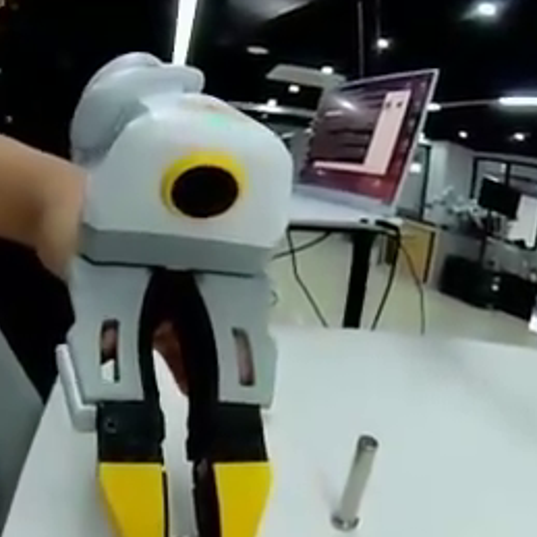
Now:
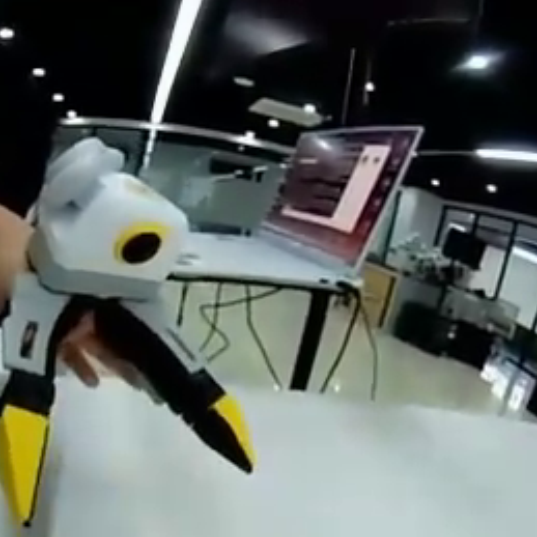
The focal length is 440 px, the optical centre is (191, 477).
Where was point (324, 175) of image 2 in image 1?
[350, 124]
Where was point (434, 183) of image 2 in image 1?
[462, 135]
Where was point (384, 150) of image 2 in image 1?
[405, 94]
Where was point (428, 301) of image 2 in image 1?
[469, 254]
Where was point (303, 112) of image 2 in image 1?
[321, 75]
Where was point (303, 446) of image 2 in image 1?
[360, 377]
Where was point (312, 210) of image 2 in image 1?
[342, 159]
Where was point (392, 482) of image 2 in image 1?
[449, 406]
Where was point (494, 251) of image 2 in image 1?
[529, 201]
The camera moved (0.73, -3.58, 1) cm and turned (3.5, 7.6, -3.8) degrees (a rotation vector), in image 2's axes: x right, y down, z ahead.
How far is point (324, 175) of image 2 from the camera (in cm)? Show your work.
Match in image 1: (350, 124)
Lens distortion: too large to triangulate
Depth ≈ 56.5 cm
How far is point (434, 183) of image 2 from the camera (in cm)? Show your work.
Match in image 1: (462, 135)
Lens distortion: too large to triangulate
Depth ≈ 416.3 cm
